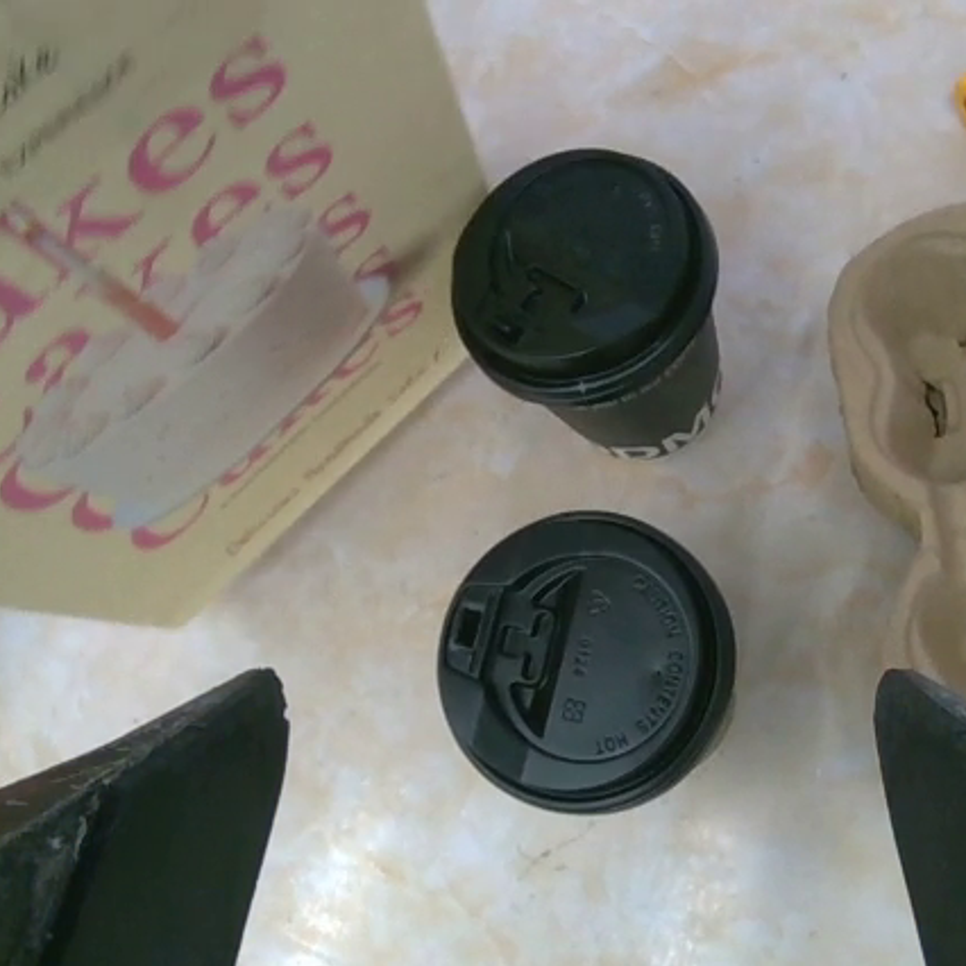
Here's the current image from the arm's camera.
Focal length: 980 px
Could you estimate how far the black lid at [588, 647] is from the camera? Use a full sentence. The black lid at [588, 647] is at a depth of 0.283 metres.
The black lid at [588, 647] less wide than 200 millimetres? Yes
